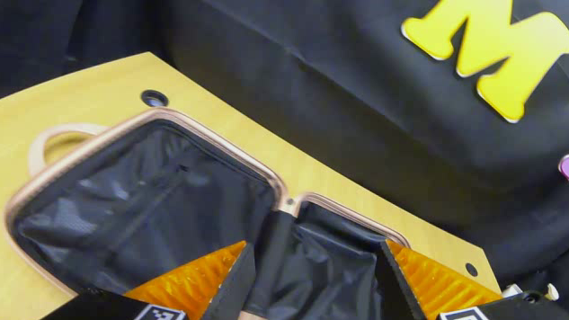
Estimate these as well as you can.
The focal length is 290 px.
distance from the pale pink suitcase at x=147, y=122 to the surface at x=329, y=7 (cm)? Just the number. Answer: 36.4
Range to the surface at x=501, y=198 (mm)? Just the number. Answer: 546
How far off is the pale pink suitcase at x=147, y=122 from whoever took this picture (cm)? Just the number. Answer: 31.1
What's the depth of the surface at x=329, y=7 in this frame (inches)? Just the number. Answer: 16.7
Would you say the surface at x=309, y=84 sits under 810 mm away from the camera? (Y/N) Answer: Y
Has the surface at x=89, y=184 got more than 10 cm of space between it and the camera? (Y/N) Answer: Y
